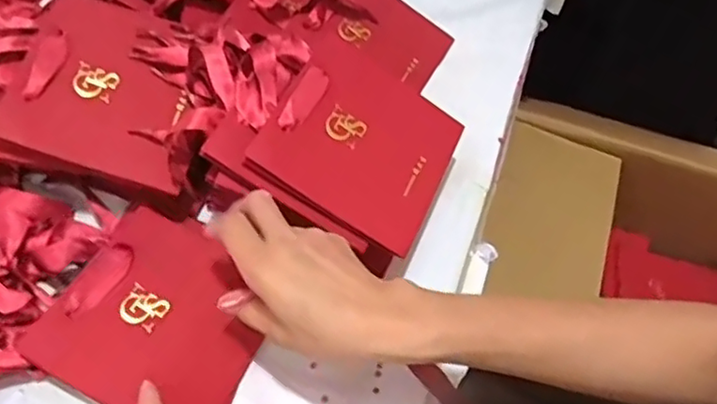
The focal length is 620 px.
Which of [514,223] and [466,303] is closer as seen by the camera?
[466,303]

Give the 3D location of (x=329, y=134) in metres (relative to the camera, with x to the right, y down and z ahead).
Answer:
(-0.022, -0.052, 0.477)

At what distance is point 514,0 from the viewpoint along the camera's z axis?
68.0cm

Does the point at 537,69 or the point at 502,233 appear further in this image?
the point at 502,233

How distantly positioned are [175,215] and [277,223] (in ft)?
0.519

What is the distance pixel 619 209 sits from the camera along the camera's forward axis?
3.026ft

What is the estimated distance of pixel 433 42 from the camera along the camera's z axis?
24.96 inches

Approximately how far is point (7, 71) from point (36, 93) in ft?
0.109

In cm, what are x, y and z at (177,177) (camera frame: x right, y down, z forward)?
(-13.9, -1.9, 47.6)

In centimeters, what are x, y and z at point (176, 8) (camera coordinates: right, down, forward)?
(-16.7, -17.7, 57.0)

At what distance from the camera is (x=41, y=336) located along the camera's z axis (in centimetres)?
42.6

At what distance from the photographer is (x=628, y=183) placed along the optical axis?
884mm

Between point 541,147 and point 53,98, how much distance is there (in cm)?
64.5

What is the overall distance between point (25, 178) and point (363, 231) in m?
0.307

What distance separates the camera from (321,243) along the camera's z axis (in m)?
0.390

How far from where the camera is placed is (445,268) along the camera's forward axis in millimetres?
521

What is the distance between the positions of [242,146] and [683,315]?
1.025ft

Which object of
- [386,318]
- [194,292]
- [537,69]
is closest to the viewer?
[386,318]

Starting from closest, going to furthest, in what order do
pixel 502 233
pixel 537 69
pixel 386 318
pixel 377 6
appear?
pixel 386 318 < pixel 377 6 < pixel 537 69 < pixel 502 233

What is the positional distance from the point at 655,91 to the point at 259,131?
24.57 inches

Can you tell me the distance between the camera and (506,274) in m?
1.046

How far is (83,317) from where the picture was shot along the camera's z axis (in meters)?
0.439

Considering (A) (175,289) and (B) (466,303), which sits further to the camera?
(A) (175,289)
